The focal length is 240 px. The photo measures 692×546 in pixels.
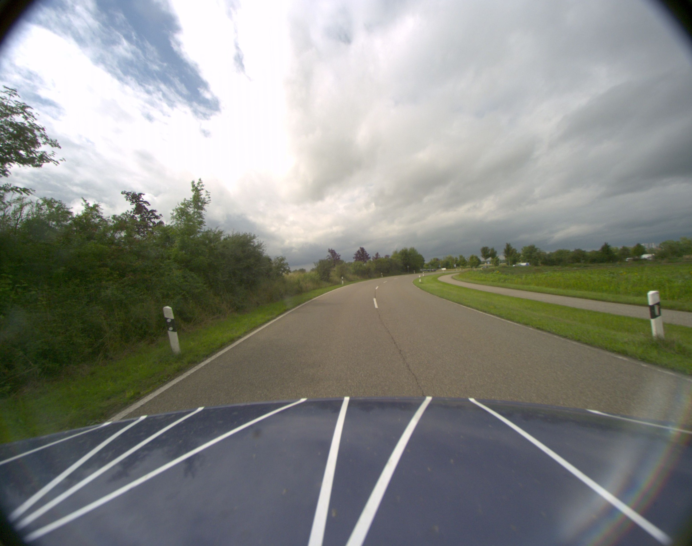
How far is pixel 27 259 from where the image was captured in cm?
557

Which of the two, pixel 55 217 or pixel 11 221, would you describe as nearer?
pixel 11 221

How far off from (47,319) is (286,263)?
52.3 ft

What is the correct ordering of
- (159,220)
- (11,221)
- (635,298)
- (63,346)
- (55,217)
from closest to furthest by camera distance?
(63,346)
(11,221)
(55,217)
(635,298)
(159,220)

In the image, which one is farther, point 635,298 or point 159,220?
point 159,220

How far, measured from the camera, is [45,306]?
16.7 feet

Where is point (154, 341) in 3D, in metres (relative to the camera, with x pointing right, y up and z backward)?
(-4.79, -1.63, -6.02)

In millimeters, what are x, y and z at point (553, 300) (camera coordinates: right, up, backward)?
(11102, -1340, -13080)

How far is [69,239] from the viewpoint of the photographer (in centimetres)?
637

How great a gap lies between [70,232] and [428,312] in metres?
11.9

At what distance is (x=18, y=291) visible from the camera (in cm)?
533

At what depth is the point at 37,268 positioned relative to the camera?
5.49 m

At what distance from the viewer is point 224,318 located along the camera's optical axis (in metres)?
9.19

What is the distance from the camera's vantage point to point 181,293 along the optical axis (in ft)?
26.4

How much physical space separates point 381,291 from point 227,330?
1593cm

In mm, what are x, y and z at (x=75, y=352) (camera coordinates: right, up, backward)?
(-4823, -1359, -4308)

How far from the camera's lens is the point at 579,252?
70077 mm

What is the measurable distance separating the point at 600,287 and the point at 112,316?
20.0 metres

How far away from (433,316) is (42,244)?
1175 centimetres

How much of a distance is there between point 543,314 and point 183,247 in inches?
544

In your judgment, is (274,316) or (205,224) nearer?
(274,316)

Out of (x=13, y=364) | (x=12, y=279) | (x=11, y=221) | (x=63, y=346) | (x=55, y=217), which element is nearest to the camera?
(x=13, y=364)

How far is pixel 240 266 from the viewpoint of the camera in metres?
11.2
